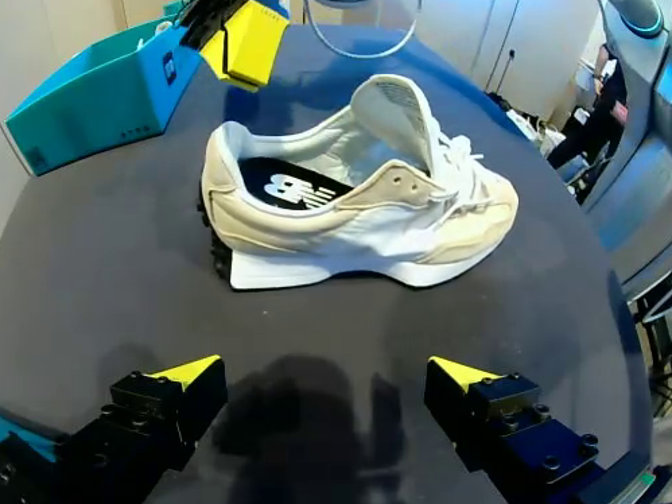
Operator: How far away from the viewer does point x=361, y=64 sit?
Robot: Approx. 20.4 inches
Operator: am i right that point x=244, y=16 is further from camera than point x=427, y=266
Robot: No
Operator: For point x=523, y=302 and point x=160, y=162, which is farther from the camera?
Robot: Point x=160, y=162
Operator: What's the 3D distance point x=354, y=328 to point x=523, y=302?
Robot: Approx. 7.0 inches
